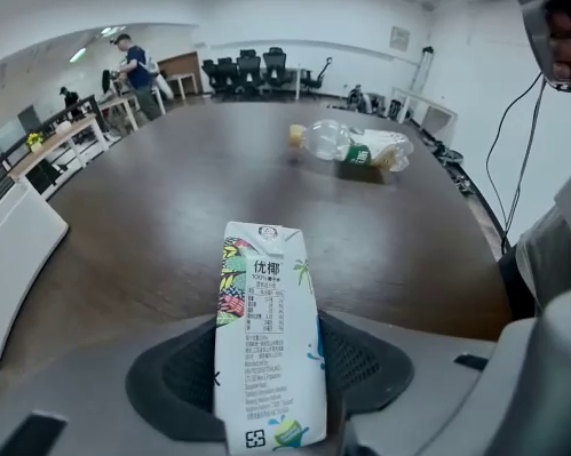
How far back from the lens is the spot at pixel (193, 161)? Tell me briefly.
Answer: 24.2 cm or so.
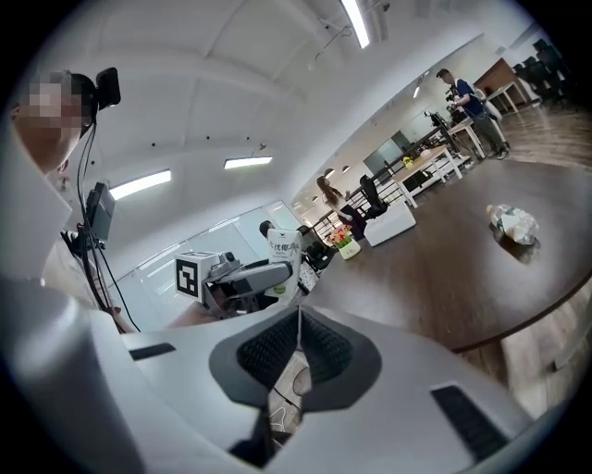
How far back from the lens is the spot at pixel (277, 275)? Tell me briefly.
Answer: 16.8 cm or so.
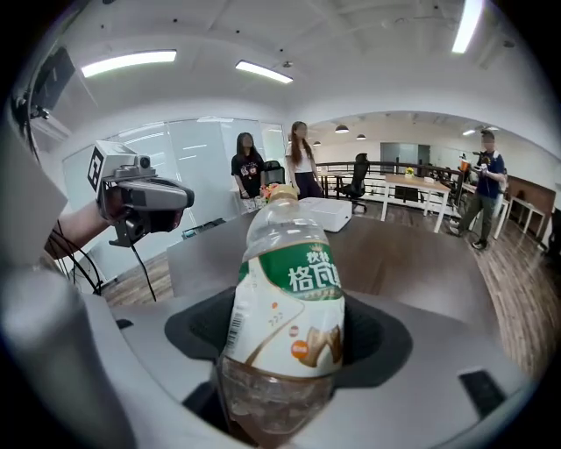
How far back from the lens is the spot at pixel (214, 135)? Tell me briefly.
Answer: 236.3 cm or so.
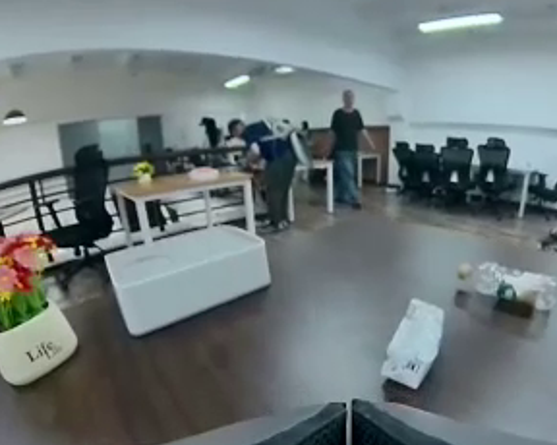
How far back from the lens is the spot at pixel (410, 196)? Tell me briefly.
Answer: 513.4 cm or so.
